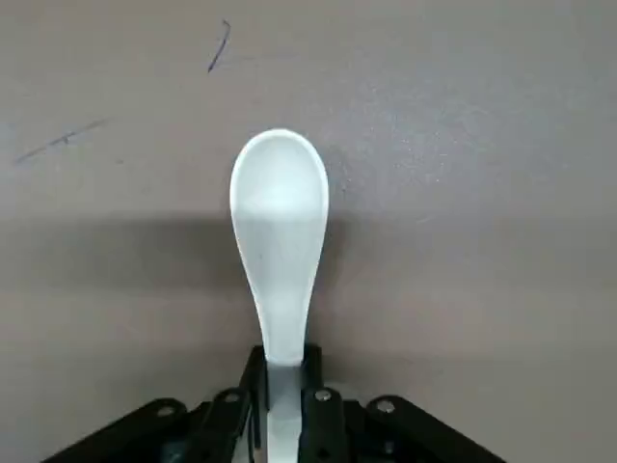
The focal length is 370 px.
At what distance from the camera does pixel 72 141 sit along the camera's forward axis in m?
0.15

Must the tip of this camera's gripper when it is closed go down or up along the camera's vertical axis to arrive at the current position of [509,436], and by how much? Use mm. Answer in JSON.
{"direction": "down", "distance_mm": 32}

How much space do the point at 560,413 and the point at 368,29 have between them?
17.7 cm

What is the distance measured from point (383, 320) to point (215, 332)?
0.07 meters

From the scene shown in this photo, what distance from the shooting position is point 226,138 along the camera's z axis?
0.484 ft

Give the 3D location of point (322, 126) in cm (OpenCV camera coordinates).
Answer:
(0.5, -4.2, 14.7)

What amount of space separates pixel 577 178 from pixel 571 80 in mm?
38

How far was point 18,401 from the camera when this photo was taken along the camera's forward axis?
0.16 metres

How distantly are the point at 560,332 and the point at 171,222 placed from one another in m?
0.17

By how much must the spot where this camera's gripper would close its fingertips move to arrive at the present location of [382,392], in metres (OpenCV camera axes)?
(0.039, 0.012, 0.001)

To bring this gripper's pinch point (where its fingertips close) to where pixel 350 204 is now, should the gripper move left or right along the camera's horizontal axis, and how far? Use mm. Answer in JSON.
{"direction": "right", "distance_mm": 25}

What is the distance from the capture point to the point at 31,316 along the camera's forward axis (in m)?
0.15

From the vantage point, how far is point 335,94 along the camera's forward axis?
0.15m

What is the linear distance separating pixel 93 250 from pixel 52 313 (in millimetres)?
33

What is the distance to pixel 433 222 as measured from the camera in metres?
0.15

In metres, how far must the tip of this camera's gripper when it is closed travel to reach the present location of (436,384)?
0.06

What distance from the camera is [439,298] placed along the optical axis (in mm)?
153

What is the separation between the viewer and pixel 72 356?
15.6 cm

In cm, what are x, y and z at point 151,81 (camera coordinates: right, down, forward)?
(-6.2, -6.0, 14.6)

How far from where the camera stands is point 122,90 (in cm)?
14.6

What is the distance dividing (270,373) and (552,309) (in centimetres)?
11.8

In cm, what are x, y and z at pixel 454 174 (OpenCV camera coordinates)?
(5.8, -2.4, 14.8)
